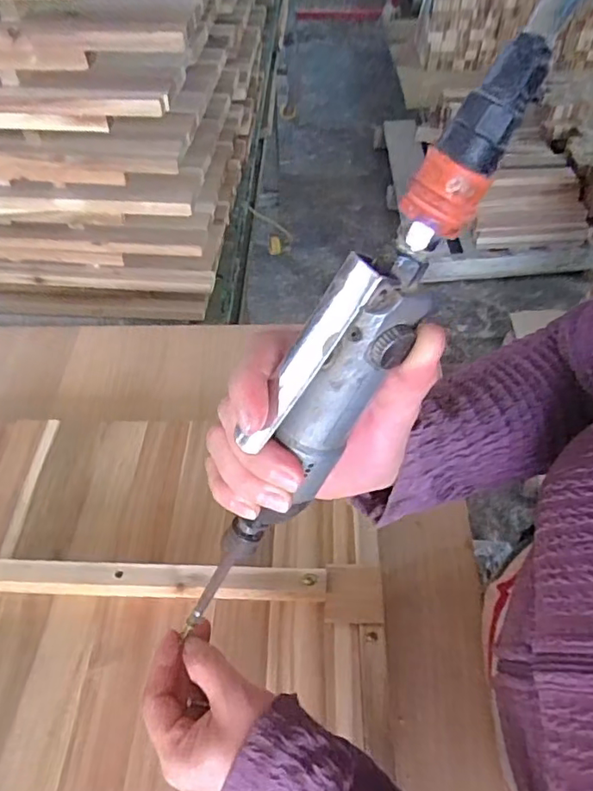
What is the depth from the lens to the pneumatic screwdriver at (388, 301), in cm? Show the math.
Edges: (541, 38), (182, 636)
True size parallel to the image plane ≈ 29.5 cm
Size in pixels = √((541 - 182)² + (636 - 38)²) = 697 px
Focal length ≈ 570 px
Depth = focal length · true size / size in pixels = 570 · 29.5 / 697 = 24.1 cm
